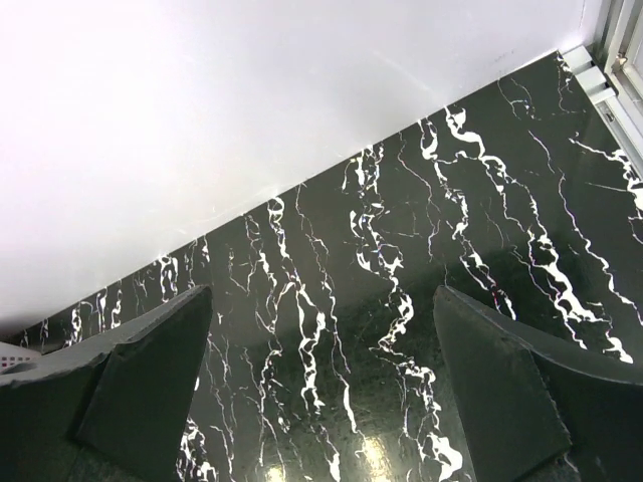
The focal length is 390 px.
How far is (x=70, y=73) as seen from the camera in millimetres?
291

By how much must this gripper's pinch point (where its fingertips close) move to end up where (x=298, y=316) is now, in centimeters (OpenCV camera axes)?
(-3.1, 7.0, 34.3)

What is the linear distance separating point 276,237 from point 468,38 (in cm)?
31.9

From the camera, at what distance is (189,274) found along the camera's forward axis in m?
0.594

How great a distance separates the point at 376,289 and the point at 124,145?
302 millimetres

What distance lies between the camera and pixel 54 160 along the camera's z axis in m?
0.366

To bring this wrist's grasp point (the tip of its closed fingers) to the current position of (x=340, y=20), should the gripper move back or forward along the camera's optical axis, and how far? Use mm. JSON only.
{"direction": "forward", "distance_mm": 165}

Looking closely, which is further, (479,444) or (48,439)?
(479,444)

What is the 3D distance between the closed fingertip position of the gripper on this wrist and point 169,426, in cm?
6.6

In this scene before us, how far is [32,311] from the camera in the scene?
27.21 inches

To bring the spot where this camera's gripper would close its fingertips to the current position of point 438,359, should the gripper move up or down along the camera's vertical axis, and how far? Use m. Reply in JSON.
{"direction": "down", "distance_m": 0.100}

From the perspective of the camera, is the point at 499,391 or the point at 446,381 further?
the point at 446,381

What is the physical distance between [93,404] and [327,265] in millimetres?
416

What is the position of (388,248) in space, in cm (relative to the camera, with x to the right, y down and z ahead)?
(7.3, 0.4, 45.6)

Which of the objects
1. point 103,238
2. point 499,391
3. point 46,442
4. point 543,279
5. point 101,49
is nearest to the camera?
point 46,442

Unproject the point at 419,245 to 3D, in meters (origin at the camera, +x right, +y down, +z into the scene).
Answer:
(0.105, 0.000, 0.440)

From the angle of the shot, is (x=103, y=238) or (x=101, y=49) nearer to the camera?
(x=101, y=49)

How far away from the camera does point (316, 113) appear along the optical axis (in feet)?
1.354

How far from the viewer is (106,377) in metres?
0.080

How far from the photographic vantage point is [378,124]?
0.456m

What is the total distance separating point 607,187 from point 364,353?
0.295m

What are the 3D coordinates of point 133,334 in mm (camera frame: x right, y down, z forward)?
(-48, 22, 97)

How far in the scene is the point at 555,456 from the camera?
0.074 metres

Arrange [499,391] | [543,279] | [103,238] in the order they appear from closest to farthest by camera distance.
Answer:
[499,391] < [543,279] < [103,238]

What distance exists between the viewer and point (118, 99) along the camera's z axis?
12.74 inches

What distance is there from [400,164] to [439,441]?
305 mm

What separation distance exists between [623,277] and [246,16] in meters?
0.385
